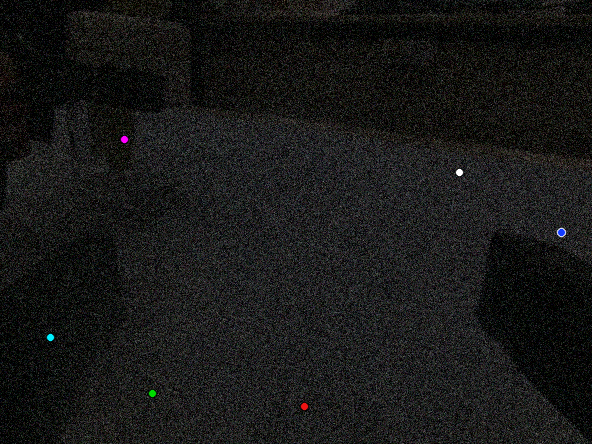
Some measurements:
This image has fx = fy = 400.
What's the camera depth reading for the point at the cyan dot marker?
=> Its depth is about 6.4 cm.
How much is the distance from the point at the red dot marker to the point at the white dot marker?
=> It comes to 27.9 cm.
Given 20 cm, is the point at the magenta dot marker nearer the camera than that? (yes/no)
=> no
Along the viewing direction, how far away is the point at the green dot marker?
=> Its depth is about 16.5 cm.
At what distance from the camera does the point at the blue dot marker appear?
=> Estimated at 28.6 cm.
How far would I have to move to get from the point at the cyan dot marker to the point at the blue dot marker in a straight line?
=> It comes to 31.3 cm.
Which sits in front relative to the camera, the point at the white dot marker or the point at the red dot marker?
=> The nearer one is the point at the red dot marker.
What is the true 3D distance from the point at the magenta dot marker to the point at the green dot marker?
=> Somewhere around 16.3 cm.
